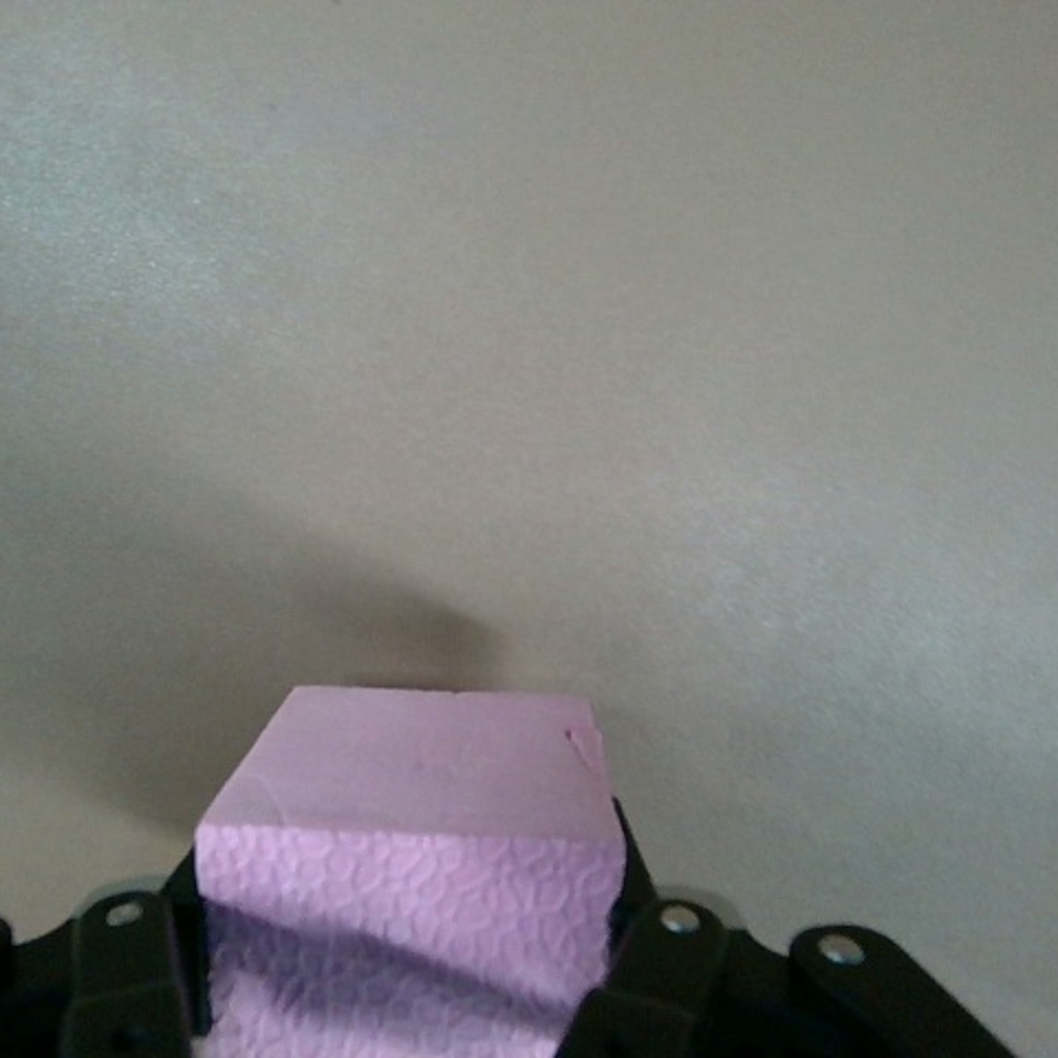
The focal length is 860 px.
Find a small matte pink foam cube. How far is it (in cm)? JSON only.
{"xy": [411, 849], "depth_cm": 11.4}
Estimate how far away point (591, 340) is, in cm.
19.9
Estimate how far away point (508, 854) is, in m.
0.115
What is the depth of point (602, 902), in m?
0.117
